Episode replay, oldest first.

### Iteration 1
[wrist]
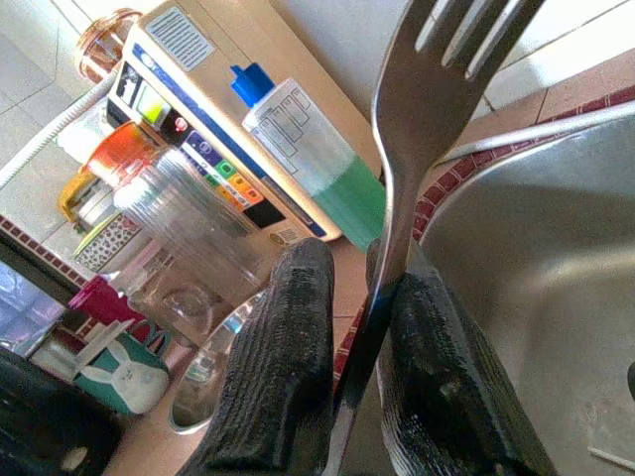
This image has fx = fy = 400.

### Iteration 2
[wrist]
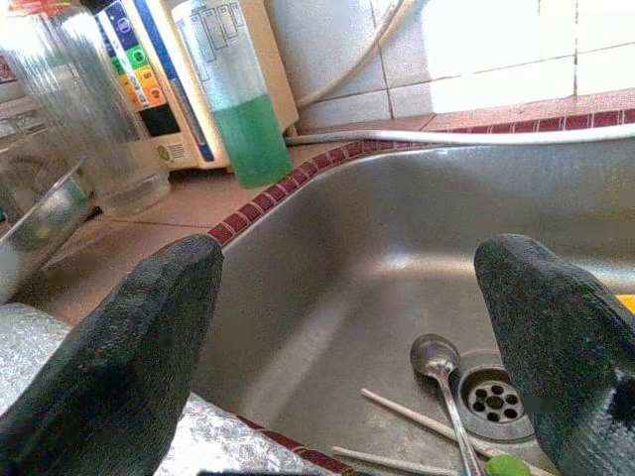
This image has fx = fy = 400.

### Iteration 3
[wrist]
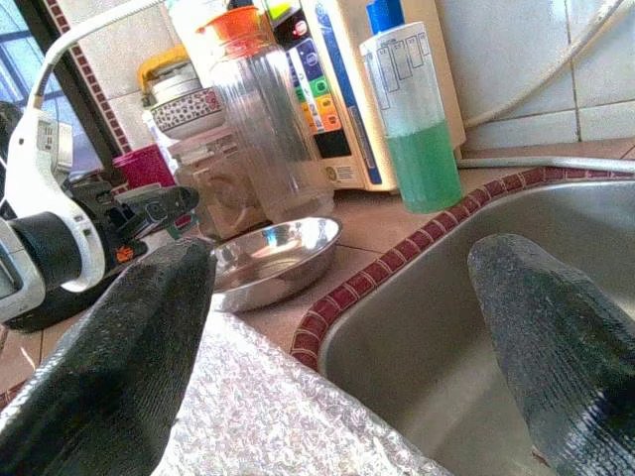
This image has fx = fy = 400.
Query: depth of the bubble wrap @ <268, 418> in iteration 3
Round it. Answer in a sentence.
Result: The camera is 18 cm from the bubble wrap @ <268, 418> in iteration 3.
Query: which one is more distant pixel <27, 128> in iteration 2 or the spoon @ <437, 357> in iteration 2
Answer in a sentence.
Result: That would be pixel <27, 128> in iteration 2.
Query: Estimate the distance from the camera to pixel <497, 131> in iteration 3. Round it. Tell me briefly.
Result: 49 cm, roughly.
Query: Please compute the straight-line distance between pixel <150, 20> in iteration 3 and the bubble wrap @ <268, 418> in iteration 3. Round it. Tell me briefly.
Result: Best guess: 93 cm.
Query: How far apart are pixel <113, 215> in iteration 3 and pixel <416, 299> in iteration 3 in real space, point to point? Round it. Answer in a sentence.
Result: It comes to 25 cm.
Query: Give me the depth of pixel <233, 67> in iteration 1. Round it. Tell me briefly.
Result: Roughly 33 cm from the viewpoint.
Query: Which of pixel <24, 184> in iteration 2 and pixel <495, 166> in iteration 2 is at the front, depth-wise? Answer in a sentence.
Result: Pixel <495, 166> in iteration 2 sits closer.
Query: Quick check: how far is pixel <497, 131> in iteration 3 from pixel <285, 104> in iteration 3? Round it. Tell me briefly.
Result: roughly 26 cm
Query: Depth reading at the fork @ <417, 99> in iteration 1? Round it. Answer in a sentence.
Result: It's 8 cm away.
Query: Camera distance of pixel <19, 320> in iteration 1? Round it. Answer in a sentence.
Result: The depth is 84 cm.
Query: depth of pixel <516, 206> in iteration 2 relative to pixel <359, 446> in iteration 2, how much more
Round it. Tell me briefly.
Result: 6 cm.
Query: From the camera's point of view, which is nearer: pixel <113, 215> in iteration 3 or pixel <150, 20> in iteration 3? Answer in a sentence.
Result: It looks like pixel <113, 215> in iteration 3 is nearer.
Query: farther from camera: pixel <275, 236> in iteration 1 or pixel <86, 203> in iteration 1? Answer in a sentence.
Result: That's pixel <86, 203> in iteration 1.
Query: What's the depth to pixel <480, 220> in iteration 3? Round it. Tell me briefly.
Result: 39 cm or so.
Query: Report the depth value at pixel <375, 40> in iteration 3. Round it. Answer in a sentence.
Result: I'd estimate 35 cm.
